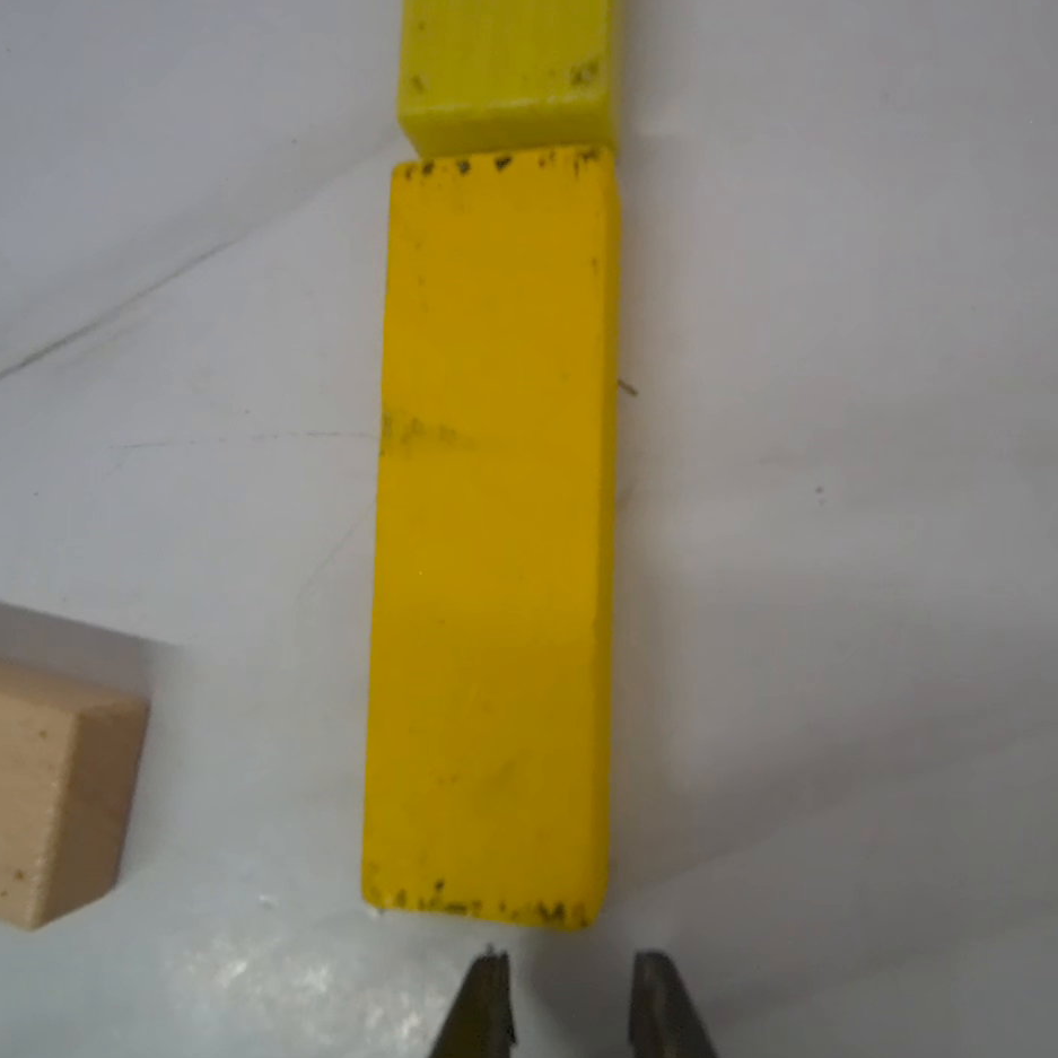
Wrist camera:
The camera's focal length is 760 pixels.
### How wide does the deep-yellow plank measure? Round it.
I'd put it at 0.03 m.

